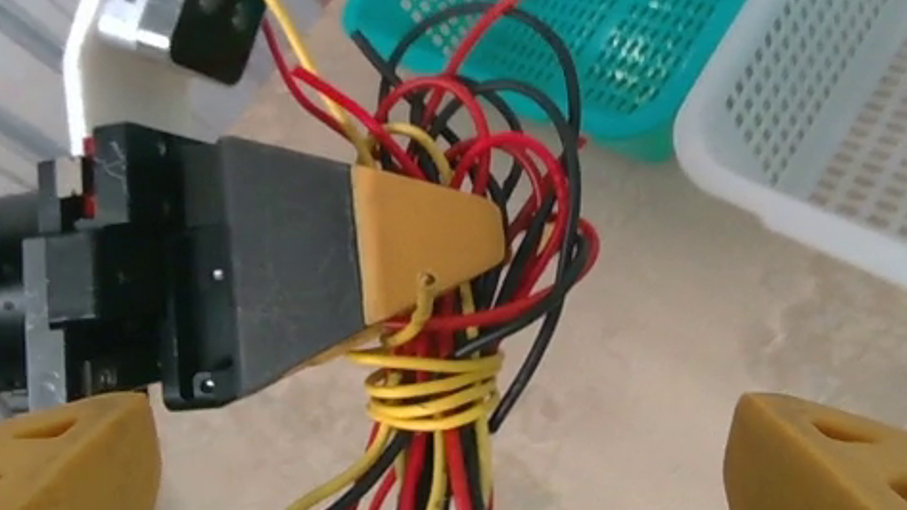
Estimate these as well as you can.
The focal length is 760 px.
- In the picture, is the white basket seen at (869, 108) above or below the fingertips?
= above
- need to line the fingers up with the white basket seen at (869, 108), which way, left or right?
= right
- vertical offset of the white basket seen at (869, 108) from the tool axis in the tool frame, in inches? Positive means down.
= 3.9
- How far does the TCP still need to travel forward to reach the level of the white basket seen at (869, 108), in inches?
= 13.3
